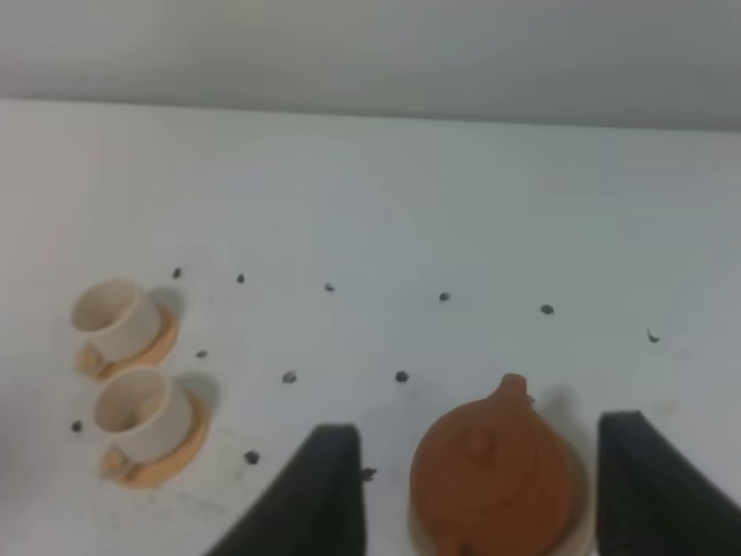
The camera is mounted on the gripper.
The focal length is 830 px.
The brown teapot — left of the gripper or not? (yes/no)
No.
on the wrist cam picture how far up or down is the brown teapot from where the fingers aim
Down 192 millimetres.
